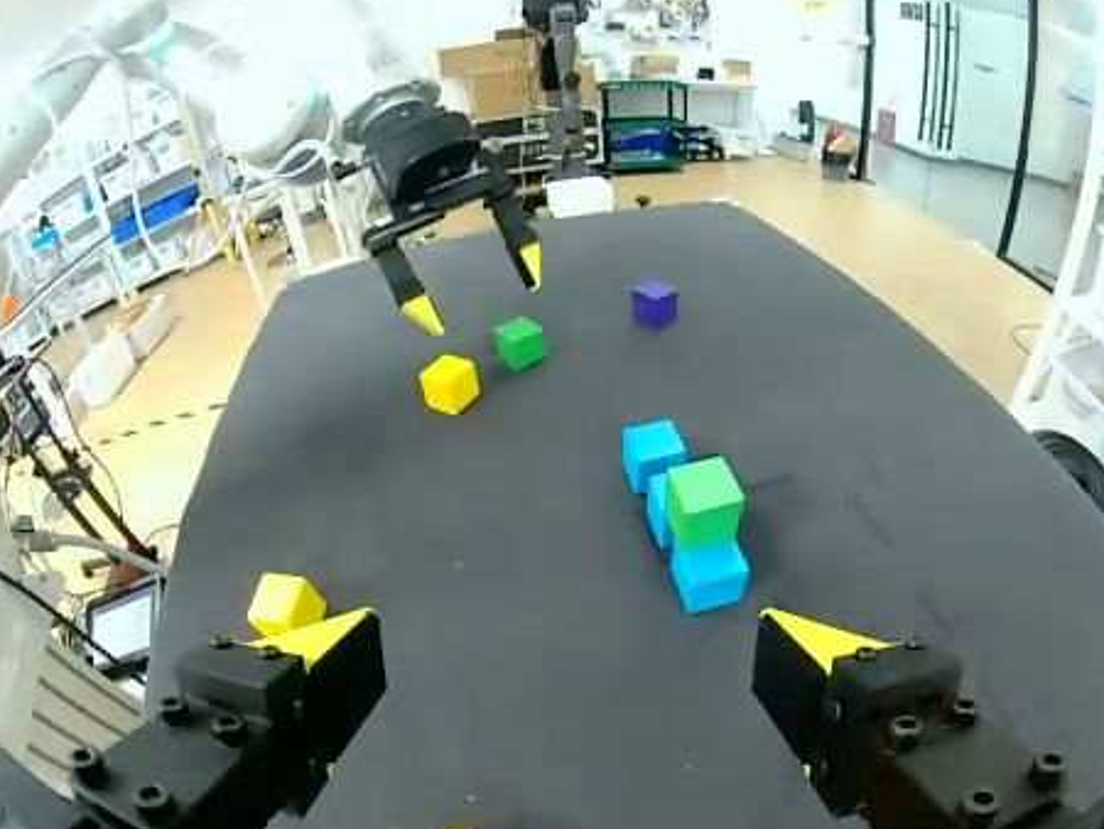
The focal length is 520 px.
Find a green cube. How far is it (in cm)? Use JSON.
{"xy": [705, 501], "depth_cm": 22.8}
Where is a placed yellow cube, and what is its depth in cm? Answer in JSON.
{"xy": [285, 602], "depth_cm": 22.6}
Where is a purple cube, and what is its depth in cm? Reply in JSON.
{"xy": [656, 300], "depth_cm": 43.7}
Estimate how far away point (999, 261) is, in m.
2.428
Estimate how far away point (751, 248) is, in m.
0.588
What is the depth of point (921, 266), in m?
2.283
